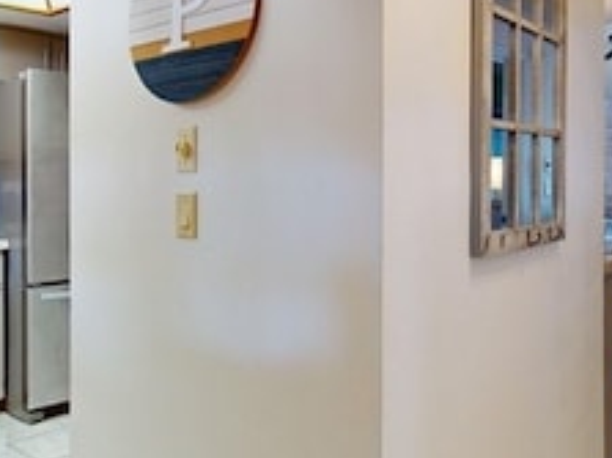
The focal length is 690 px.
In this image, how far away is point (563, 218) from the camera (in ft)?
7.16

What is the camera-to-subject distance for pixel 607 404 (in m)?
2.88

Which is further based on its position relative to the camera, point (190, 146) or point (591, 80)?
point (591, 80)

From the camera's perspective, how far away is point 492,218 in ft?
5.68

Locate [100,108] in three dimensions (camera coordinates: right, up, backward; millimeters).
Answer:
(-598, 349, -1924)

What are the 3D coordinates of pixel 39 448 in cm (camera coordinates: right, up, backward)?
(-125, -102, -320)

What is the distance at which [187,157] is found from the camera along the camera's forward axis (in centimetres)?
172

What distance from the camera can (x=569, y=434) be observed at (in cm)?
239

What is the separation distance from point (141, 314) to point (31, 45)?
309 cm

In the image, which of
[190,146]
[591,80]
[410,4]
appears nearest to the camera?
[410,4]

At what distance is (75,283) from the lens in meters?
2.04

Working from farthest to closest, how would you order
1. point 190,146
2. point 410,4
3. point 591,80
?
1. point 591,80
2. point 190,146
3. point 410,4

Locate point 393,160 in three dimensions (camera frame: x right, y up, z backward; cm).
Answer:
(17, 14, -139)

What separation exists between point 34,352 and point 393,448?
2.62 m

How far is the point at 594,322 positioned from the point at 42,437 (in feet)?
8.22

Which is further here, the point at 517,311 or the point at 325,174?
the point at 517,311

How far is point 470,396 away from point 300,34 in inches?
37.1

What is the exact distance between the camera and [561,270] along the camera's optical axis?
2240mm

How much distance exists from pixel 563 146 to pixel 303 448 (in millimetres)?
1230

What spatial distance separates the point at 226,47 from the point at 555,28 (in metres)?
1.05

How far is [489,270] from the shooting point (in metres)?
1.79

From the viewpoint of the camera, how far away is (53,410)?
3634 mm
